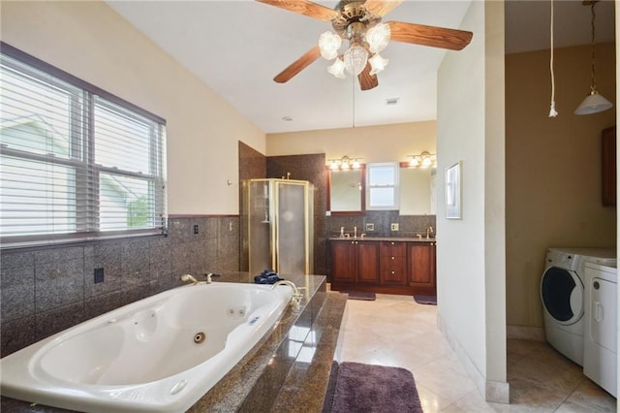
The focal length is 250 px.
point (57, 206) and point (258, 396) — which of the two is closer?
point (258, 396)

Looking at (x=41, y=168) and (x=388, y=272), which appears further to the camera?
(x=388, y=272)

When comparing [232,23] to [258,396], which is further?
[232,23]

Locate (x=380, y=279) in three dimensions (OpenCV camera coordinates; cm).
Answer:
(110, 115, 395)

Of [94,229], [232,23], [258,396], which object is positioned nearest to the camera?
[258,396]

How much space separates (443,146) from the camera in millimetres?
2535

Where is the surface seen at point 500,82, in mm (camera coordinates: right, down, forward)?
(1241, -805, 1637)

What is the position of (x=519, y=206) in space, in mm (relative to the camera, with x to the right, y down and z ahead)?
(2095, 5, 2508)

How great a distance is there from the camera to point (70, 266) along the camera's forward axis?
151 cm

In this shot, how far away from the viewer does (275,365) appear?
1.23 metres

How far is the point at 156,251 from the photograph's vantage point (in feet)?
7.09

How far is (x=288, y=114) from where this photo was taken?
3.85 m

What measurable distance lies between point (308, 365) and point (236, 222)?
242 cm

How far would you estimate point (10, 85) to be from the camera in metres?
1.30

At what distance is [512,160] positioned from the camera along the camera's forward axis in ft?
8.23

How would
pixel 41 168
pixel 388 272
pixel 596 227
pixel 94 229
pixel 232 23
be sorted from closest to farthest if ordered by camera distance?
pixel 41 168 < pixel 94 229 < pixel 232 23 < pixel 596 227 < pixel 388 272

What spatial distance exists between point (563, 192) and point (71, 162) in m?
4.02

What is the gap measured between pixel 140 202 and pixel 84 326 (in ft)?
3.24

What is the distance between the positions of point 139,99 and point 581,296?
3796mm

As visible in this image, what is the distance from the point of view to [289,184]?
162 inches

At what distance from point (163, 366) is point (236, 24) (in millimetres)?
2560

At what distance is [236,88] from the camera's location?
301 centimetres

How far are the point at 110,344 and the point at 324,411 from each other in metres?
1.28
